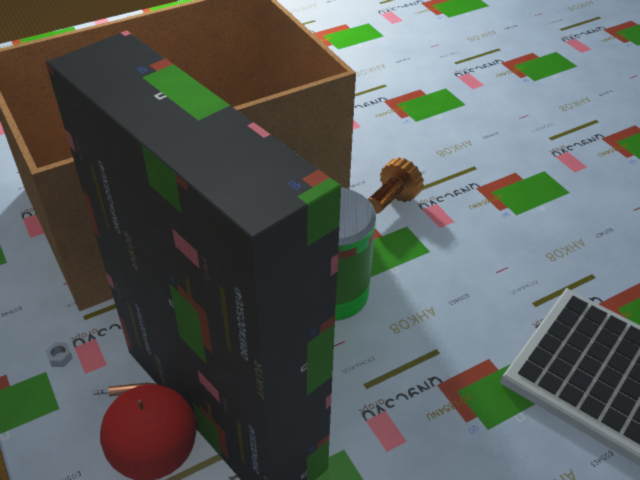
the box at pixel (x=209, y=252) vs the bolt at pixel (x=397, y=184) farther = The bolt.
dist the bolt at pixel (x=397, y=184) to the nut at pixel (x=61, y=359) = 38 centimeters.
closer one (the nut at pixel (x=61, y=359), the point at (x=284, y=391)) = The point at (x=284, y=391).
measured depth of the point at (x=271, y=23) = 80 centimeters.
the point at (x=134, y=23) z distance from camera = 75 centimeters.
